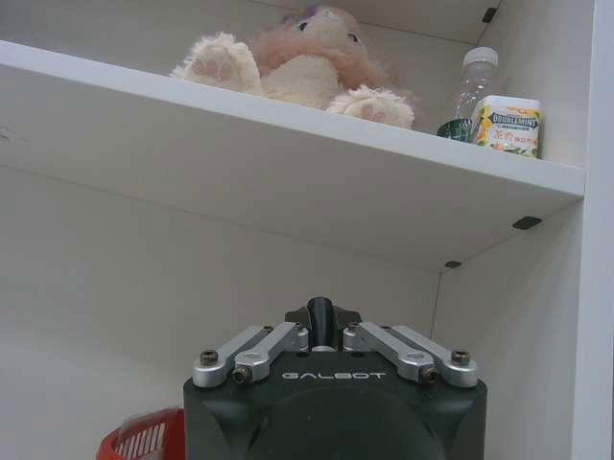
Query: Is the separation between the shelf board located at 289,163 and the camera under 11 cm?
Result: No
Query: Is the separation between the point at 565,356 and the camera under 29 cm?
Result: Yes
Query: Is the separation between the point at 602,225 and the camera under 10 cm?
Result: No
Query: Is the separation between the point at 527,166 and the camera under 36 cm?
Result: Yes
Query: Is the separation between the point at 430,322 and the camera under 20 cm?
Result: No
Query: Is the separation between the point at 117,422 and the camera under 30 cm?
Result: No
